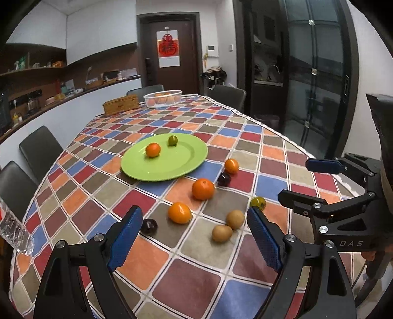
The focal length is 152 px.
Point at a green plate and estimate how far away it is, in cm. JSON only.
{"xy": [186, 161], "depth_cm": 36.2}
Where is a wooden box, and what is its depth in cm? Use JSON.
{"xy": [120, 104], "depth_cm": 88.6}
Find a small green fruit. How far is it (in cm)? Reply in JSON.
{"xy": [172, 140], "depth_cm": 41.9}
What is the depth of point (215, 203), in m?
0.26
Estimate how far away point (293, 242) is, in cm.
6.4
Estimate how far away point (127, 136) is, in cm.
53.7
